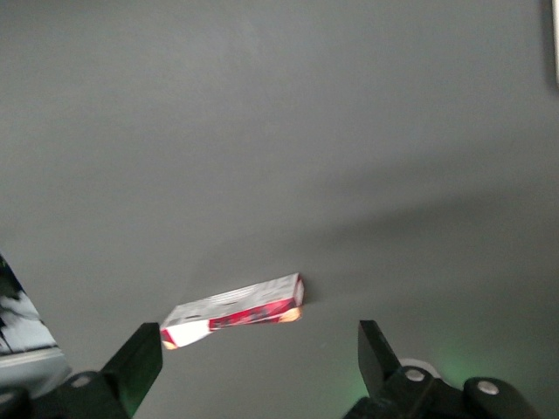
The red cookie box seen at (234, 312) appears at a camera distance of 52.5cm.
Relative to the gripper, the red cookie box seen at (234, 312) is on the left.
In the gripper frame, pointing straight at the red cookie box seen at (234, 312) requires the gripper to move down.
